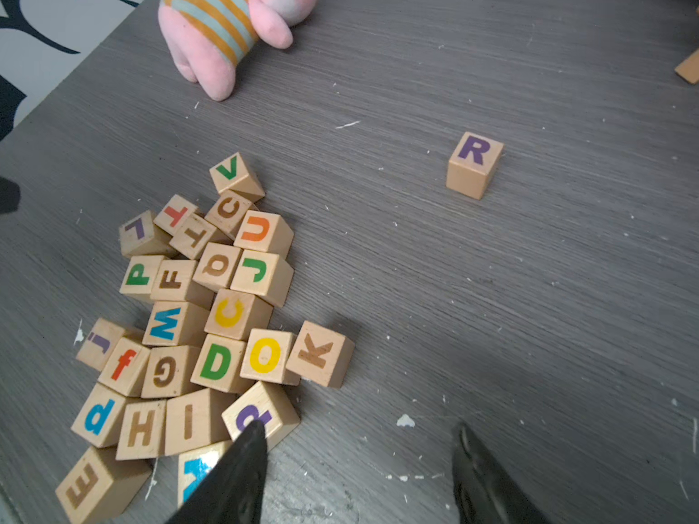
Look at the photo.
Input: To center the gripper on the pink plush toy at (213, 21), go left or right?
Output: left
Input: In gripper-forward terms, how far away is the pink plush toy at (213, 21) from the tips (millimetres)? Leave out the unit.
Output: 293
